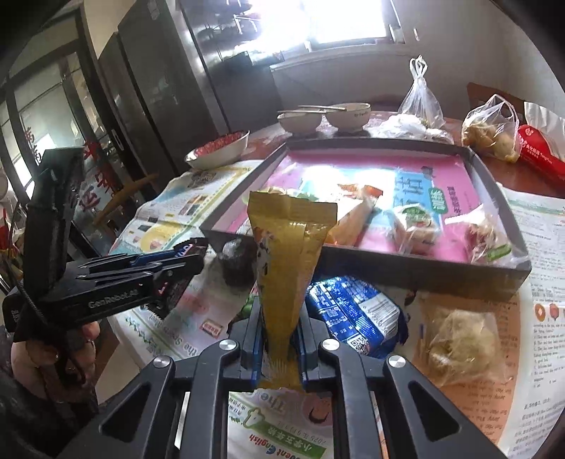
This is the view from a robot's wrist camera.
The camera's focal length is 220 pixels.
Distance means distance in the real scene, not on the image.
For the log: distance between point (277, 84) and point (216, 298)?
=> Approximately 1.442 m.
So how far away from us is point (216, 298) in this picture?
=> Approximately 0.194 m.
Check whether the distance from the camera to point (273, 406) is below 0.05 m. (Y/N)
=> N.
